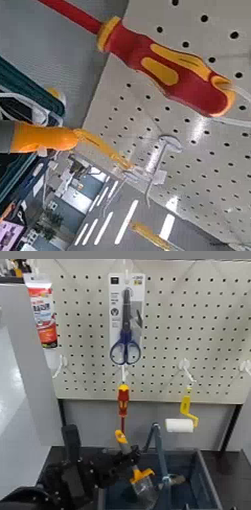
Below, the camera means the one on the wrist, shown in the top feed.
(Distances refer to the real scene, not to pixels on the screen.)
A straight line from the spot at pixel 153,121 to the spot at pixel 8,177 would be 0.214 meters long.
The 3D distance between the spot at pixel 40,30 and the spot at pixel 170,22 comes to 0.213 meters.
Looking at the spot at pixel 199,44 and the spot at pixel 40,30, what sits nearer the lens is the spot at pixel 199,44.
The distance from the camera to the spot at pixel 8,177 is 0.175 meters.
